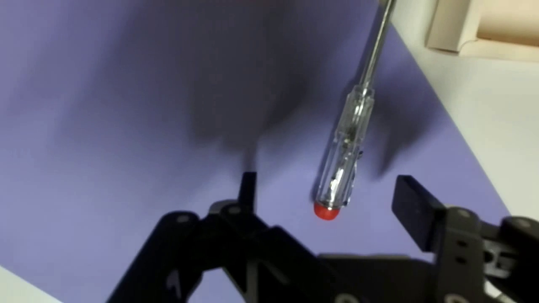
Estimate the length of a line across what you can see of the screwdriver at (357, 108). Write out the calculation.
Physical size ≈ 1.4 cm
Endpoints: (344, 105), (371, 112)
Size in the image = √((371 − 344)² + (112 − 105)²) = 28 px
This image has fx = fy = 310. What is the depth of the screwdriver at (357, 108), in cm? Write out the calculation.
Distance from the camera = focal length × physical size / size in the image = 310 × 1.4 / 28 = 15.5 cm
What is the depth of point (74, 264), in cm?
19.0
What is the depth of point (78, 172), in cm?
16.7
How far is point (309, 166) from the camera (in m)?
0.178
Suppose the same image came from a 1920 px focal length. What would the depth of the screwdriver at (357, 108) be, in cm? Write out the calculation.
Distance from the camera = focal length × physical size / size in the image = 1920 × 1.4 / 28 = 96.0 cm
